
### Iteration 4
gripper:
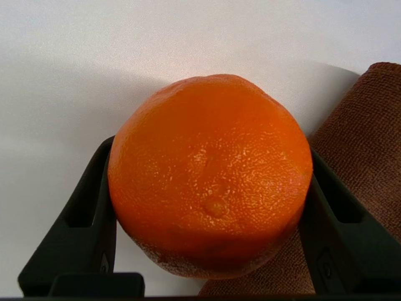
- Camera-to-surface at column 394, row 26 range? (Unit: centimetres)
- 14.9 cm
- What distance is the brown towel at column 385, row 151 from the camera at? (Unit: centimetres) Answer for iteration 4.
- 12.0 cm
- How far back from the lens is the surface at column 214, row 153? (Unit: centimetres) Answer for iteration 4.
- 7.4 cm

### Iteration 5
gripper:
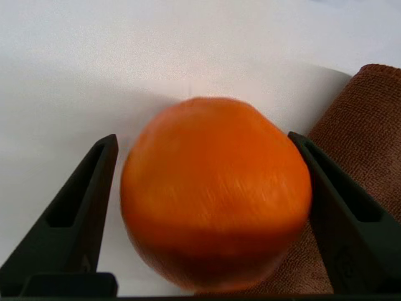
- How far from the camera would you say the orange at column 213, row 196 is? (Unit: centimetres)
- 6.9 cm

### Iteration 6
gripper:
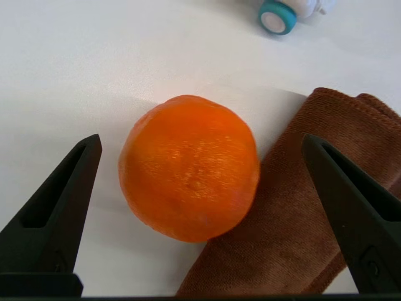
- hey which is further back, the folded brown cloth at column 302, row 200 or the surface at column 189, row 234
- the folded brown cloth at column 302, row 200
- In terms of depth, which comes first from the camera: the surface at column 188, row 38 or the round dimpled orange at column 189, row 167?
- the round dimpled orange at column 189, row 167
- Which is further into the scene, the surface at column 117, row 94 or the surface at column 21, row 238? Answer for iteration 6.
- the surface at column 117, row 94
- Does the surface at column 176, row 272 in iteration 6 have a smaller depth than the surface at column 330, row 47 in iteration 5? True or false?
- false

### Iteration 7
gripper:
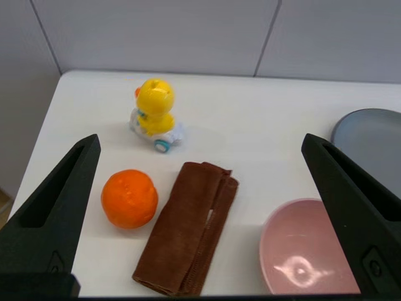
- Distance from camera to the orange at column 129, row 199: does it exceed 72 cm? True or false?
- false

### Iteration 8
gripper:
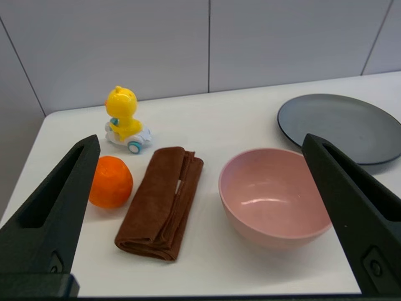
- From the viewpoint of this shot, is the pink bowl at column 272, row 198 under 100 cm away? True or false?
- true
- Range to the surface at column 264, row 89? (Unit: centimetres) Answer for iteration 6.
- 19.0 cm
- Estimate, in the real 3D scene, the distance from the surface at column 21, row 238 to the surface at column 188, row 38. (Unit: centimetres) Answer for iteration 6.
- 15.4 cm
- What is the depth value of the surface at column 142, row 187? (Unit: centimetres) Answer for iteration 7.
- 33.4 cm
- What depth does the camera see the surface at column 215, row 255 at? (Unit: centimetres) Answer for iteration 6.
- 16.4 cm
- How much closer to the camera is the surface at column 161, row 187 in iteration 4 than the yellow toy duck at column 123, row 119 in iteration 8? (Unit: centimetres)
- 40.1 cm
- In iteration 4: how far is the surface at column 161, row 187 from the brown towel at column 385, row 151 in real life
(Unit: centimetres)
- 10.2 cm
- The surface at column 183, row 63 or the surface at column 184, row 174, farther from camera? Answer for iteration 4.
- the surface at column 183, row 63
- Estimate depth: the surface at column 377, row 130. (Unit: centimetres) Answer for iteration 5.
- 12.4 cm
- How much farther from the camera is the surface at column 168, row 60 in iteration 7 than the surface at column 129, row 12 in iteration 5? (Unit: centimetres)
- 39.8 cm
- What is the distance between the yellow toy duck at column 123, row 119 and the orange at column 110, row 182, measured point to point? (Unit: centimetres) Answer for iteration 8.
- 14.4 cm
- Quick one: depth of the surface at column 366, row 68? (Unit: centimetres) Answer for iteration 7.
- 56.3 cm
